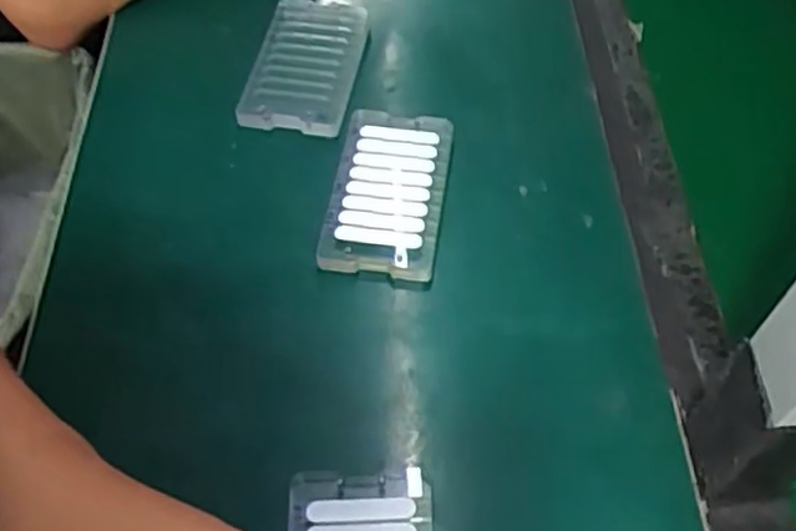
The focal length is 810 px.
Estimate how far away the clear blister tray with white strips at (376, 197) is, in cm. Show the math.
Edges: (420, 116), (394, 281)
Physical size ~ 10.4 cm
Size in the image = sqrt((420 - 394)**2 + (281 - 116)**2) = 167 px
Depth = focal length * physical size / size in the image = 810 * 10.4 / 167 = 50.4 cm
